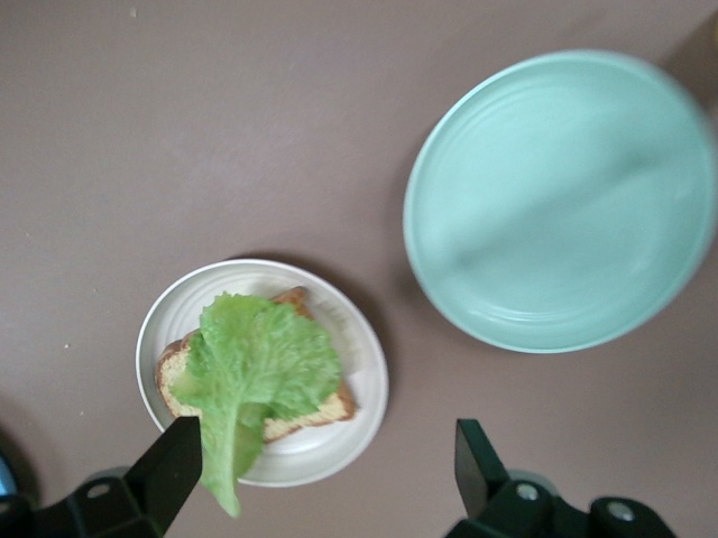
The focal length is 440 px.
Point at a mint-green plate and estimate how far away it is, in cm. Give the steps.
Position in the image: (559, 204)
Edge pixels: (560, 53), (560, 351)
Span in the image = 351 − 53 = 298 px
Real span ≈ 19.8 cm
Depth = focal length × real span / span in the image = 440 × 19.8 / 298 = 29.2 cm
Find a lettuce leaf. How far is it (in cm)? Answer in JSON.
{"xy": [263, 361], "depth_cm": 31.1}
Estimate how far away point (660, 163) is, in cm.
28.4
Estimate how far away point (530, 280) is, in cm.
31.8
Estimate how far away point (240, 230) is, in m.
0.332
